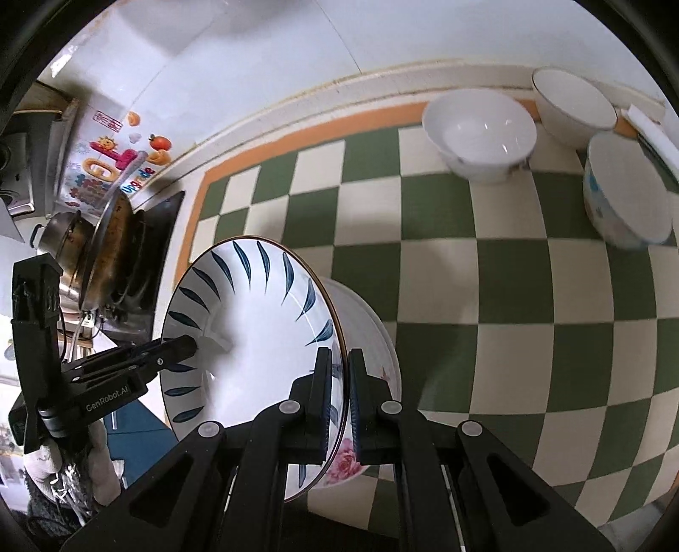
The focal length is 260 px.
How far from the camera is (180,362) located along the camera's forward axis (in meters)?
0.18

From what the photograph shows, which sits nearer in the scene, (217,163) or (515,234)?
(515,234)

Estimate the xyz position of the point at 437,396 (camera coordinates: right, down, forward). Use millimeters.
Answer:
(89, 97, 213)

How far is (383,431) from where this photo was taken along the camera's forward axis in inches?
2.75

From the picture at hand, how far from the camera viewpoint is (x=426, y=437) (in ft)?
0.20

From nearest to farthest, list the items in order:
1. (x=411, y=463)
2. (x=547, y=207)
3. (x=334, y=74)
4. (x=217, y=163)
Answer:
(x=411, y=463) < (x=547, y=207) < (x=334, y=74) < (x=217, y=163)

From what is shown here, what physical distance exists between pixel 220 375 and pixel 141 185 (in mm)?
763

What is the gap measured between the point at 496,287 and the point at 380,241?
0.13 m

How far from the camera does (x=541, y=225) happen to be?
19.8 centimetres

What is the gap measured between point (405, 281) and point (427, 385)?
0.333 ft

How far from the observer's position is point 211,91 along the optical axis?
0.31 m

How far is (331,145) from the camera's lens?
13.08 inches

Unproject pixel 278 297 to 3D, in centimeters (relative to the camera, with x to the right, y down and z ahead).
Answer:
(-3.7, 0.4, 15.6)

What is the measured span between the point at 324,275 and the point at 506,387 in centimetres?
21.9

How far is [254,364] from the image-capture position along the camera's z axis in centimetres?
16.6

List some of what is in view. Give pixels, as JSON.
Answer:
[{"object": "rose-printed white bowl", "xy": [364, 339]}]

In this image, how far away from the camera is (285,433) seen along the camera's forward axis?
68 mm

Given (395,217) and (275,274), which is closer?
(275,274)
